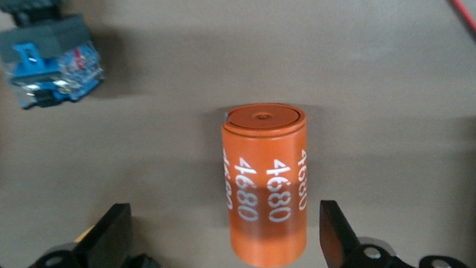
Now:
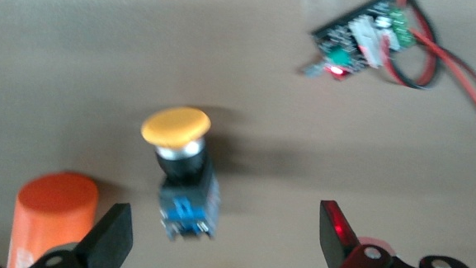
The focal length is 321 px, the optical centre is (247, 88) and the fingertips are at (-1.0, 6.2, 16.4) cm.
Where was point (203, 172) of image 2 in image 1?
[60, 18]
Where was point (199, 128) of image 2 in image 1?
out of view
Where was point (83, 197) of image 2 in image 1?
out of view
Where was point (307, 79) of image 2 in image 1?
out of view
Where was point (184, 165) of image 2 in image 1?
out of view
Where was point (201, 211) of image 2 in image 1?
[56, 64]
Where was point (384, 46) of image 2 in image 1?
out of view
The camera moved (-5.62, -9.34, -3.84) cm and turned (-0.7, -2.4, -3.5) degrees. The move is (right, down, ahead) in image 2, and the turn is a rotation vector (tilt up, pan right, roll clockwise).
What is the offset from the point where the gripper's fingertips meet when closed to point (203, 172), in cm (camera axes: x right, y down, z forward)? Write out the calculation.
In image 1: (60, 18)
Lens distortion: small
Without the rotation = (60, 18) rotated by (0.7, 2.4, 3.5) degrees = (82, 5)
Shift in y = 5 − 172 = -167 px
Pixels from centre = 5 − 88 = -83 px
Depth = (focal length × move down − pixels from centre × move ahead) ÷ shift = (321 × (-9.34) − (-83) × (-3.84)) ÷ (-167) = (-2998.14 − 318.72) ÷ (-167) = -3316.86 ÷ (-167) = 19.9 cm
Right of the camera = (x − centre x) × depth ÷ focal length = (203 − 247) × 19.9 ÷ 321 = -2.7 cm
Down from the camera = (y − centre y) × depth ÷ focal length = (172 − 88) × 19.9 ÷ 321 = 5.2 cm
From the fingertips = (right, down, depth) − fingertips = (-2.7, 5.2, 19.9) − (-1.0, 6.2, 16.4) = (-1.7, -1.0, 3.5) cm
Between the fingers? no
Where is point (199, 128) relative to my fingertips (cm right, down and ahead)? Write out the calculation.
In image 1: out of view, so can't triangulate
Depth ≈ 18.7 cm
Right of the camera = (x − centre x) × depth ÷ focal length = (199 − 247) × 18.7 ÷ 321 = -2.8 cm
Down from the camera = (y − centre y) × depth ÷ focal length = (128 − 88) × 18.7 ÷ 321 = 2.3 cm
From the fingertips = (right, down, depth) − fingertips = (-2.8, 2.3, 18.7) − (-1.0, 6.2, 16.4) = (-1.8, -3.9, 2.3) cm
Between the fingers? no
